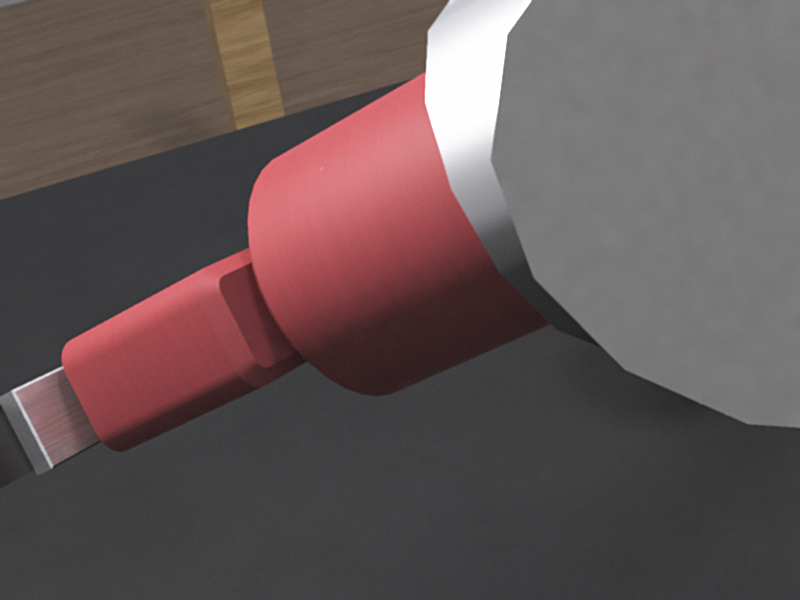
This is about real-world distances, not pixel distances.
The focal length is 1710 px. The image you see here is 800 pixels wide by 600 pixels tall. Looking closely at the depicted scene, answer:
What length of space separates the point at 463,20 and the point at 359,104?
616mm

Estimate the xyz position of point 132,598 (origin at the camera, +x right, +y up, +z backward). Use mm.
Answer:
(-97, -109, -620)

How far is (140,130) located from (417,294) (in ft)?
7.128

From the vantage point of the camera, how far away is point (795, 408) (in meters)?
0.306

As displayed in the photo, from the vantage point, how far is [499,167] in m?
0.297

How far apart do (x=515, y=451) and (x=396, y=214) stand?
1.052 ft

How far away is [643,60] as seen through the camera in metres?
0.278

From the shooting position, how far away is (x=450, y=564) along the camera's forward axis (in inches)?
24.02

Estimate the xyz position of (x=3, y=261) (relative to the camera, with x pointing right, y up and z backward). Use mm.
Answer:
(-199, 19, -856)

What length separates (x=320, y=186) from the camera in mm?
367

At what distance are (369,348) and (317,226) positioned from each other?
2.9 cm

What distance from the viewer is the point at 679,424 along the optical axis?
0.660 meters

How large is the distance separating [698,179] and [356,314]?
0.334 feet

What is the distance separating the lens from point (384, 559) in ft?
2.027

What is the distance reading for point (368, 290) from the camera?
1.187 ft

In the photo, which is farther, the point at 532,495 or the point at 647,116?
the point at 532,495

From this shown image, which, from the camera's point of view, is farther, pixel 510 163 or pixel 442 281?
pixel 442 281

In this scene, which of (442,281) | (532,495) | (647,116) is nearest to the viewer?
(647,116)

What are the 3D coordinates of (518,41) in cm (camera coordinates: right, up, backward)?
(2.0, 4.3, -28.3)

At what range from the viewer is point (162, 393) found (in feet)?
1.253

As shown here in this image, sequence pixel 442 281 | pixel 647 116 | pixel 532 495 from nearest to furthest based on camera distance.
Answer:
pixel 647 116, pixel 442 281, pixel 532 495

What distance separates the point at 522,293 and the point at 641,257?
42 mm
